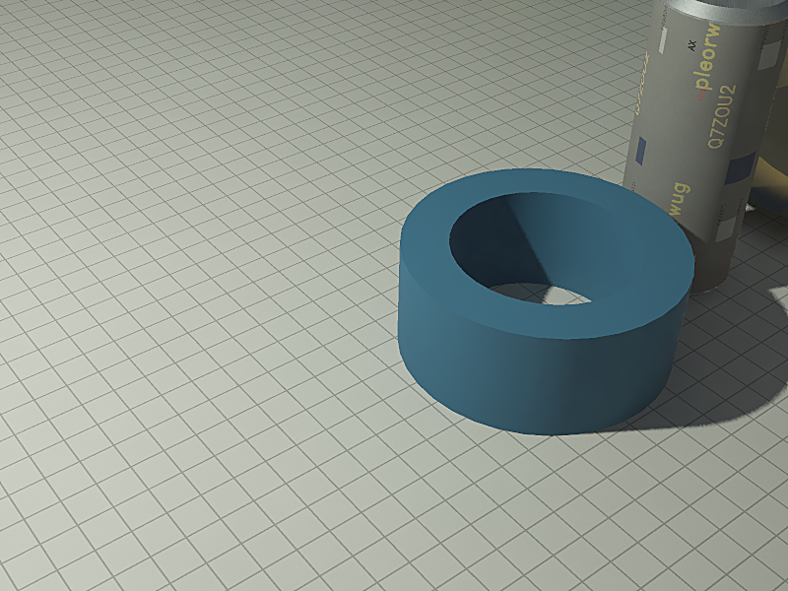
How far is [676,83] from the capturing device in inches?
16.46

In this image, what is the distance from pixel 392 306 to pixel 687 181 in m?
0.133

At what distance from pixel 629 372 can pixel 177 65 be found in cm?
36.9

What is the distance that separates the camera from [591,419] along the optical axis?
1.336ft

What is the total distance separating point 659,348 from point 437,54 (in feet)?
1.047

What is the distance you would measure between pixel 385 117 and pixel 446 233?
0.189 metres

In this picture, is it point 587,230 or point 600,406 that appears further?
point 587,230

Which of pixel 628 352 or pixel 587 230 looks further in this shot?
pixel 587 230

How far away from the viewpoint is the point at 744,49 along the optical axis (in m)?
0.402

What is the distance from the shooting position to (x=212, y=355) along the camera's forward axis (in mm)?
443

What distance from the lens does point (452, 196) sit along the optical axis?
451mm

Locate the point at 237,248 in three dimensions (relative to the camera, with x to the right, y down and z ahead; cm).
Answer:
(-7.2, -2.2, 50.1)

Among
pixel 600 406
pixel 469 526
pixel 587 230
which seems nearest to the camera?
pixel 469 526

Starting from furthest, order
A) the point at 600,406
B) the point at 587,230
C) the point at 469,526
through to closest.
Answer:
the point at 587,230 > the point at 600,406 > the point at 469,526

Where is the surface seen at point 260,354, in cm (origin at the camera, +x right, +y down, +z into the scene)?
(-5.5, 2.4, 44.4)

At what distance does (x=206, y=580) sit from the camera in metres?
0.355

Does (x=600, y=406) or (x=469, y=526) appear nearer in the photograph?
(x=469, y=526)

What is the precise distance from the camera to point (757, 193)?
1.708 ft

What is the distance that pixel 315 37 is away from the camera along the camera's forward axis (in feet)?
2.236

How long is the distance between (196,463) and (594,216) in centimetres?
19.1

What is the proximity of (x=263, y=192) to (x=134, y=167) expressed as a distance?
7.1 cm

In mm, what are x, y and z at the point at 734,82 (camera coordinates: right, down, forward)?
(129, -81, 410)

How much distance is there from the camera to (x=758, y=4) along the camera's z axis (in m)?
0.399
